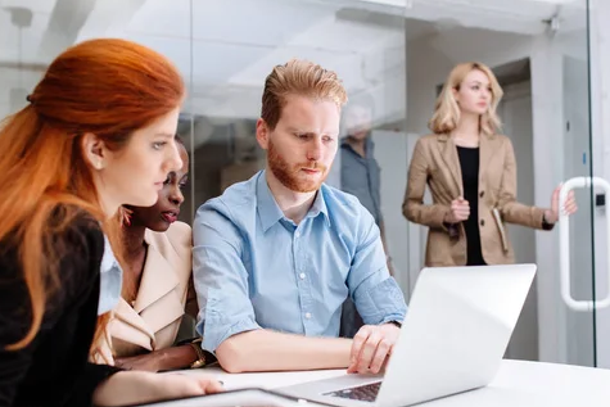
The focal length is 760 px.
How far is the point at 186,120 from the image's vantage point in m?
3.06

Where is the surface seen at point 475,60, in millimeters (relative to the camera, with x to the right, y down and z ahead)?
(945, -789, 4212)

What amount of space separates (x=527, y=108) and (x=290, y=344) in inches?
119

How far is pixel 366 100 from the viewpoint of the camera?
11.7 ft

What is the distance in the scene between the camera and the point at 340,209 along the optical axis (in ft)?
6.67

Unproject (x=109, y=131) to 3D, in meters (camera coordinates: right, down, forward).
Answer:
(-0.27, -0.10, 1.05)

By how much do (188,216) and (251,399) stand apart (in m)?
2.20

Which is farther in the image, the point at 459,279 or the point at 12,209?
the point at 459,279

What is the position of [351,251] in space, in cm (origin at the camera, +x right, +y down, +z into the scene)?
(12, 13, 201)

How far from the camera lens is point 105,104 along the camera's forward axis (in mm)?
1034

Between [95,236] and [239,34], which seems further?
[239,34]

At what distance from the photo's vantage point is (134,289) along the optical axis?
5.93 ft

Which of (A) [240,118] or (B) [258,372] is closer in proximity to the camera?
(B) [258,372]

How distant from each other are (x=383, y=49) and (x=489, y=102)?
1.96 ft

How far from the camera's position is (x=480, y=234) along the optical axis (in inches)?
142

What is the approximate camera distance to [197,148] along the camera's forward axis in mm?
3061

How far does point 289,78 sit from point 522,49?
8.19ft

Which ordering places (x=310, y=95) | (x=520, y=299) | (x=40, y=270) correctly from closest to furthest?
(x=40, y=270) → (x=520, y=299) → (x=310, y=95)

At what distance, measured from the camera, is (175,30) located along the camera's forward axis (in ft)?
10.0

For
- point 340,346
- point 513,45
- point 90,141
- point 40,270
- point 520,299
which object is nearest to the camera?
point 40,270

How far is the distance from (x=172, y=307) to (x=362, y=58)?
6.78ft

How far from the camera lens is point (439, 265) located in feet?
11.5

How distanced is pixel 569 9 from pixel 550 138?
0.65m
